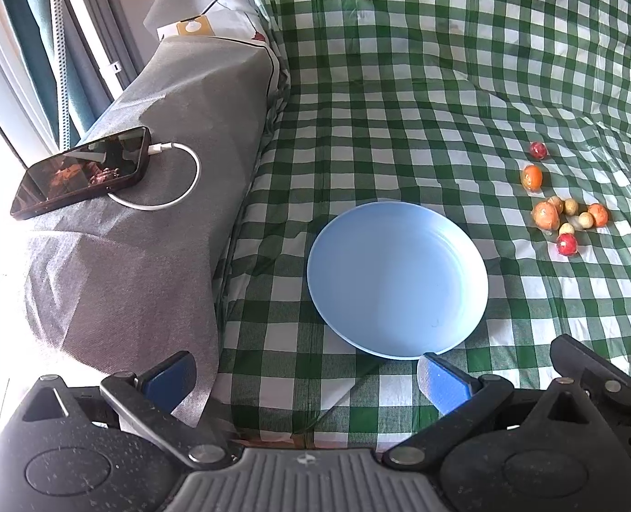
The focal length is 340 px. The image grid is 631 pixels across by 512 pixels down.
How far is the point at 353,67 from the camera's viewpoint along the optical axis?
586 mm

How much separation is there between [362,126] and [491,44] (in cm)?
34.9

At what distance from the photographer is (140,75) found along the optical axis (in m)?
0.378

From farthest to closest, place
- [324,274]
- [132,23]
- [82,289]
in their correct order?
[132,23] → [324,274] → [82,289]

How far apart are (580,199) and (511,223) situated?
0.579ft

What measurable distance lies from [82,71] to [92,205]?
640mm

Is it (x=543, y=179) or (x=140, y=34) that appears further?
(x=140, y=34)

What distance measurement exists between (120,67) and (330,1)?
1.578ft

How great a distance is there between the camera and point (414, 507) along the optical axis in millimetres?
43

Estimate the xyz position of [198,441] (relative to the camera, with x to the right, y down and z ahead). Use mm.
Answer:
(-25, 39, 62)

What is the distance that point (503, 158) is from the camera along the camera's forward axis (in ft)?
1.585

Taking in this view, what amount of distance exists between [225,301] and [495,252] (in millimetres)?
332

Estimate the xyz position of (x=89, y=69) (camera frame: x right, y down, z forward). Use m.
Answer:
(-0.537, -0.459, 0.595)

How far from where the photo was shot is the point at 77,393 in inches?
3.08

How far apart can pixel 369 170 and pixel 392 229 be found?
0.117 metres

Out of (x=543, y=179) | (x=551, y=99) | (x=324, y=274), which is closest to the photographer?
(x=324, y=274)

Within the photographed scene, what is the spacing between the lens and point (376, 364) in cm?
31.9

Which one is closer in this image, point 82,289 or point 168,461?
point 168,461

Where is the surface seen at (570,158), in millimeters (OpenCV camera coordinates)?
(473, -188, 482)

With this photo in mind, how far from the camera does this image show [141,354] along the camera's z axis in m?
0.229

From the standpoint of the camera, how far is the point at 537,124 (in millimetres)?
528

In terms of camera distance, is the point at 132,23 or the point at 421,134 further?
the point at 132,23

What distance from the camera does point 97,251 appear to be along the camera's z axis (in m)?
0.230
